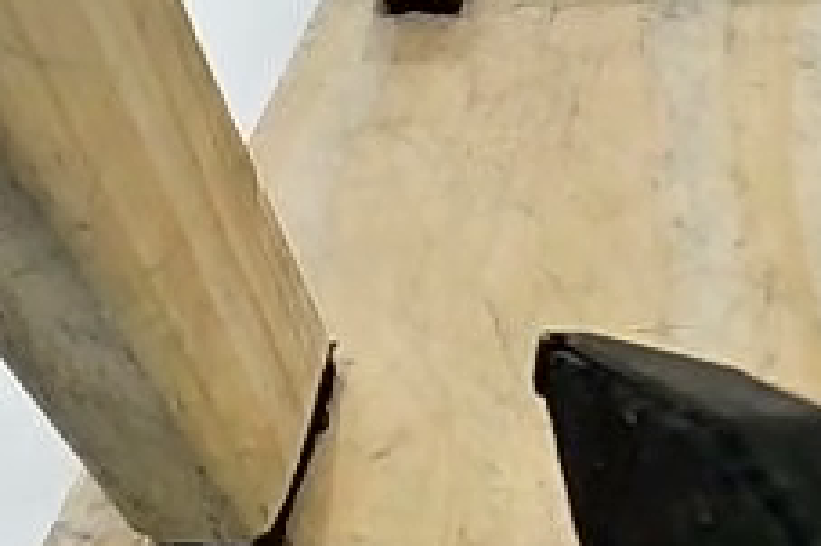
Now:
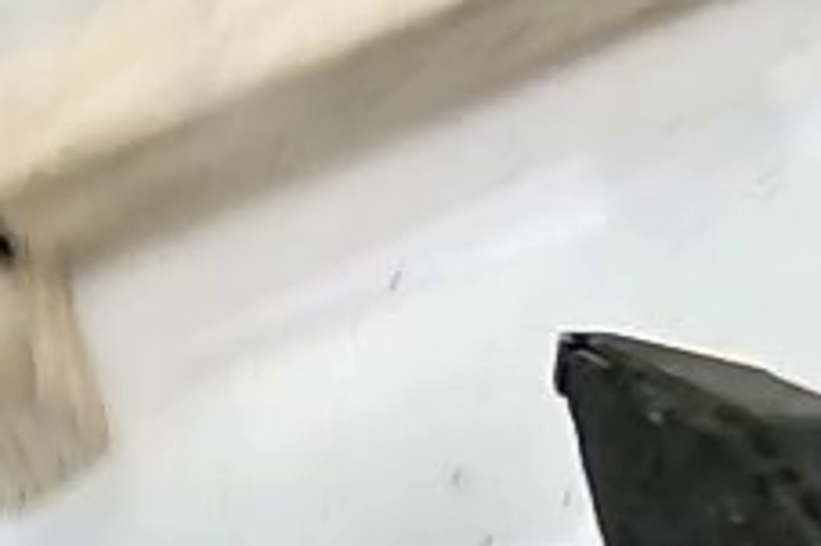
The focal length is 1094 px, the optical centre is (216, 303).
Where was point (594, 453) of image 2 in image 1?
on the gripper
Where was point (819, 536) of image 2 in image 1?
on the gripper
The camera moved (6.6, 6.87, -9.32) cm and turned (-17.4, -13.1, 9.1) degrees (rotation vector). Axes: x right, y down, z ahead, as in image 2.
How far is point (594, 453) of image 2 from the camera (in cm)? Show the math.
In image 1: it moves with the camera, so can't triangulate
Depth by eye ~ 9.4 cm
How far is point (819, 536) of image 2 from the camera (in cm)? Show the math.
In image 1: it moves with the camera, so can't triangulate
Depth by eye ~ 6.2 cm
